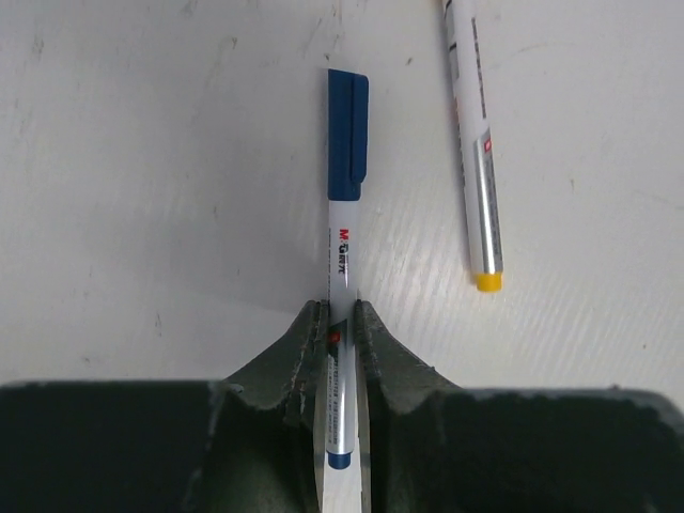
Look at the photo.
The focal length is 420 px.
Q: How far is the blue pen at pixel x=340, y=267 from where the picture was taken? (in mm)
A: 142 millimeters
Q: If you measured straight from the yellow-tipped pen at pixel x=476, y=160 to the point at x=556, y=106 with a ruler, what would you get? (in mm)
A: 38 millimeters
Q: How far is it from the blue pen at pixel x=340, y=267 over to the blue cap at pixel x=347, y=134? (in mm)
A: 43 millimeters
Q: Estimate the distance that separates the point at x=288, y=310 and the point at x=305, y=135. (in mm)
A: 61 millimeters
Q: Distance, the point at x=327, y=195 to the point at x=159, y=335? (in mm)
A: 77 millimeters
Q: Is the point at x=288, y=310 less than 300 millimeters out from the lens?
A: yep
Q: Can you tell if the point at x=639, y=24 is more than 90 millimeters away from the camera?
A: yep
